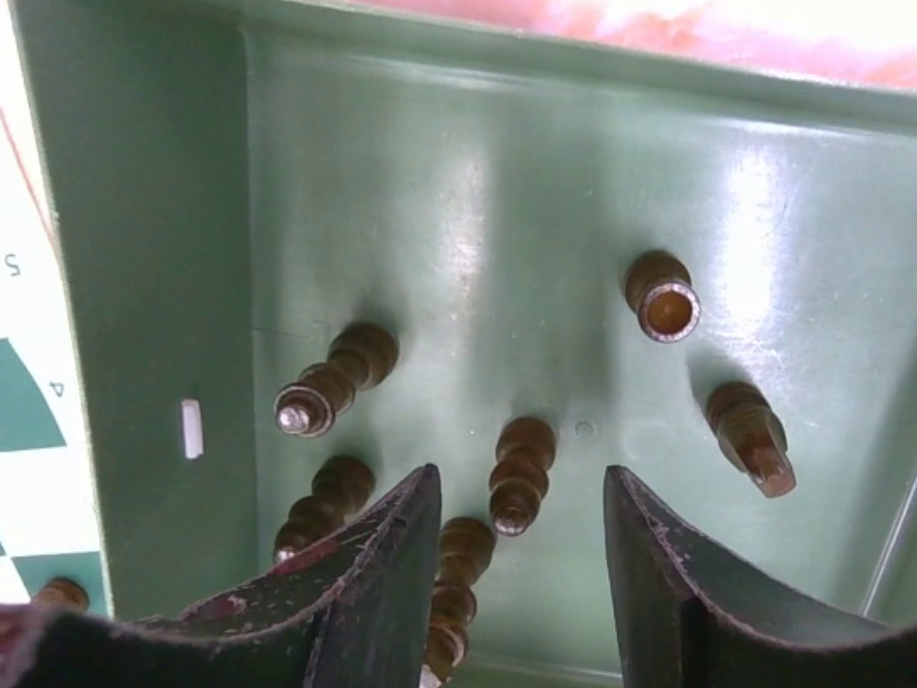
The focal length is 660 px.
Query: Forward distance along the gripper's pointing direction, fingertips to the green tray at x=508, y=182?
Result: About 0.064 m.
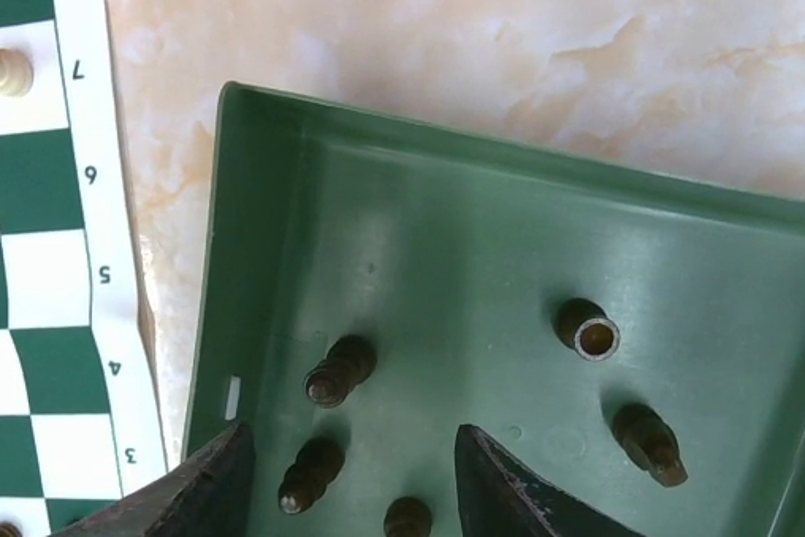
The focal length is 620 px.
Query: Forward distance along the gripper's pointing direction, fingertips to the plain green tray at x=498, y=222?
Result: About 0.088 m.
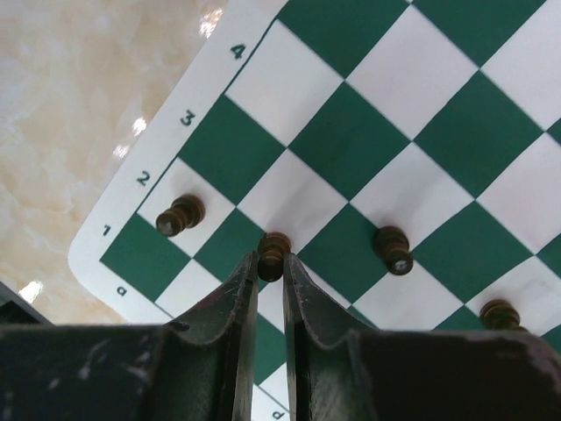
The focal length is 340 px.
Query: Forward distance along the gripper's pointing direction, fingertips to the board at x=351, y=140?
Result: About 0.038 m.
